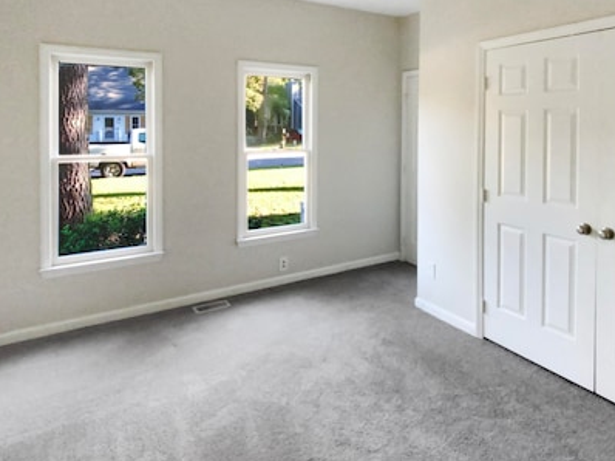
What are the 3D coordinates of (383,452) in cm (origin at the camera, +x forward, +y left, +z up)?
(223, -37, -103)

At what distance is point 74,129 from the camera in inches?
143

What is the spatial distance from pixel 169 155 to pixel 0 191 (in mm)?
1189

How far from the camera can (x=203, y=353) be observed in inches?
129

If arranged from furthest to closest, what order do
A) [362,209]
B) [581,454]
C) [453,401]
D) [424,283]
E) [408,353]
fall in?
[362,209], [424,283], [408,353], [453,401], [581,454]

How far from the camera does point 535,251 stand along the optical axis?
2.93 meters

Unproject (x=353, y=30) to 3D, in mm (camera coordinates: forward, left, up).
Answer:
(4702, -490, 2126)

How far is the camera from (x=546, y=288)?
2.89 metres

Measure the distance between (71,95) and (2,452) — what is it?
2468 millimetres

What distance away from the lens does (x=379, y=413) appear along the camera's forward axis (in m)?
2.54

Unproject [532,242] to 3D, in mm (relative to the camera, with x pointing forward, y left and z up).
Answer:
(2938, -1472, -69)

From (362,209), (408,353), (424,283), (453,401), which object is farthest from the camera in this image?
(362,209)

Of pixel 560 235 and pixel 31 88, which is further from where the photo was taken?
pixel 31 88

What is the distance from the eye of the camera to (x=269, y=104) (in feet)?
14.6

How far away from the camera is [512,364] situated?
3028 millimetres

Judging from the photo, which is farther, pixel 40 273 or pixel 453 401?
pixel 40 273

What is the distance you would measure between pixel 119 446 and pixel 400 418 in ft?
4.59

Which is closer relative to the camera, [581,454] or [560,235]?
[581,454]

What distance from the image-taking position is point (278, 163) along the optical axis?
4.57 meters

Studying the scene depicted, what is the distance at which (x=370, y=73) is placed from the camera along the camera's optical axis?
4874mm

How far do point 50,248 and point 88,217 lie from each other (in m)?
0.39

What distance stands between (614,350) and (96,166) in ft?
12.5

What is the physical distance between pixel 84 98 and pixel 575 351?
12.8 ft
